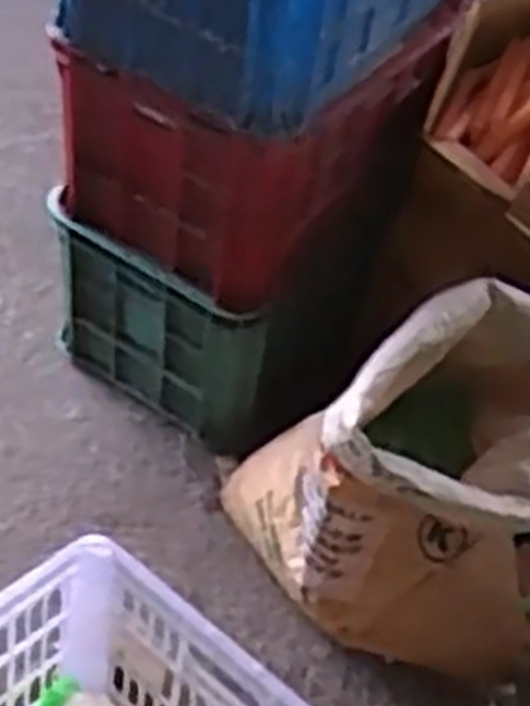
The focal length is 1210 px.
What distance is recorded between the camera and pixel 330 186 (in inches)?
58.25

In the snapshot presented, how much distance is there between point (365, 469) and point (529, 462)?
0.21m

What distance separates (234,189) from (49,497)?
47.3 cm

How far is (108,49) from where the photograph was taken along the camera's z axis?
1336 mm

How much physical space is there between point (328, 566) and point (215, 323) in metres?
0.34

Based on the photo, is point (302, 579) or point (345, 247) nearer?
point (302, 579)

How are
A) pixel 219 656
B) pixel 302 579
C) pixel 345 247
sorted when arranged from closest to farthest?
pixel 219 656 → pixel 302 579 → pixel 345 247

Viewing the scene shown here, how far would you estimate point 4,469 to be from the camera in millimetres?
1586

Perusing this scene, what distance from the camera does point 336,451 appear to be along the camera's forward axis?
1218 millimetres

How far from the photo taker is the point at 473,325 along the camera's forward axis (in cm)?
133.6

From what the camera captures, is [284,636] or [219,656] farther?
[284,636]

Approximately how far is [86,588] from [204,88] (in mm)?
604

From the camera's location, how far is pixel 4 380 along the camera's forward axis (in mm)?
1673

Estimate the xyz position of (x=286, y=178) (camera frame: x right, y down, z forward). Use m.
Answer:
(0.024, -0.198, 1.365)

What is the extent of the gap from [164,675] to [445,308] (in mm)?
522

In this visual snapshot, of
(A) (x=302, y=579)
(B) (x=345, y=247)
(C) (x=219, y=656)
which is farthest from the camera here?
(B) (x=345, y=247)

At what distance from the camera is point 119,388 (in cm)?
167.4

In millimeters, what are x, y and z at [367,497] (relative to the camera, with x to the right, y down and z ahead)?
(107, 150, 1263)

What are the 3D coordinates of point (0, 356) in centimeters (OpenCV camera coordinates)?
(-37.1, 0.5, 169.0)

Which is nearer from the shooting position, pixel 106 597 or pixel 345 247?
pixel 106 597

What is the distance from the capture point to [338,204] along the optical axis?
1.52m

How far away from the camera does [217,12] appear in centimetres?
121.8

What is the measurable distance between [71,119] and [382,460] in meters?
0.56
